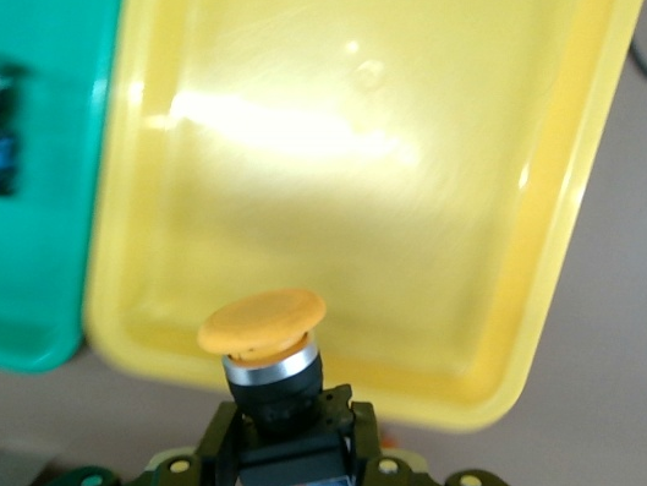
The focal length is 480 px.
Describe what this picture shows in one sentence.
A black mechanism with a rounded orange-yellow piece above a silver ring is seen over the edge of an empty-looking yellow tray, with part of a teal tray holding a dark item at the left, all on a gray surface.
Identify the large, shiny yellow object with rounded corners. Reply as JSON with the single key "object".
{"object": "tray"}
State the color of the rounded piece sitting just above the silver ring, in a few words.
Orange-yellow
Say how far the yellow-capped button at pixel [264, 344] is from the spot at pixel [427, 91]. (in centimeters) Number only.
20.6
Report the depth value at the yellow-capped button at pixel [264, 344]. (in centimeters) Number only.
13.6
